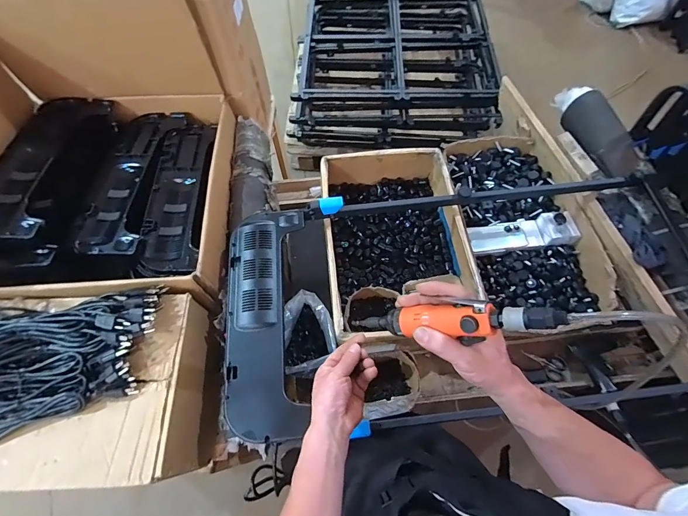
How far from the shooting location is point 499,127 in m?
1.809

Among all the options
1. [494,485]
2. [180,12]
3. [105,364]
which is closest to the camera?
[494,485]

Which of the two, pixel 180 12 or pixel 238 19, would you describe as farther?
pixel 238 19

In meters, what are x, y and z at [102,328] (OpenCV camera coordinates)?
(-0.438, 0.128, 0.611)

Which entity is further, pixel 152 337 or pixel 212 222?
pixel 212 222

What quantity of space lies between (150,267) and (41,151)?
1.375 feet

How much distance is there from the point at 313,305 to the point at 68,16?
891 mm

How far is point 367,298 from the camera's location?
909 millimetres

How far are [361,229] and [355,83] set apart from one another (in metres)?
1.540

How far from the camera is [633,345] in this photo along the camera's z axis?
0.904 meters

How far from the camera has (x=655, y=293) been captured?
2.494ft

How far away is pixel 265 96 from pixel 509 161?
88.2 cm

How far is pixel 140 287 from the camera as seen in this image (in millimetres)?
699

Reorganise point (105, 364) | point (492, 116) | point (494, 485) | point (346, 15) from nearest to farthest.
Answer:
point (494, 485) < point (105, 364) < point (492, 116) < point (346, 15)

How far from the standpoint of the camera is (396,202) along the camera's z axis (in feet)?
2.788

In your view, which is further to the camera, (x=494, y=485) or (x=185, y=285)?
(x=185, y=285)

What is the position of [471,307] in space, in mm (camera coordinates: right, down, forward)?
(144, 56, 382)

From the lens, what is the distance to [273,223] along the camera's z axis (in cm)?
78.4

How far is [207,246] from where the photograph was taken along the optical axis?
765 millimetres

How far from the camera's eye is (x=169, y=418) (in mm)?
610

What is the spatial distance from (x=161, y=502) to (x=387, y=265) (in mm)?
1447

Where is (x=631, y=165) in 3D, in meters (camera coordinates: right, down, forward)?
(0.751, -0.241, 0.882)

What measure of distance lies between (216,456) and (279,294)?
432 millimetres
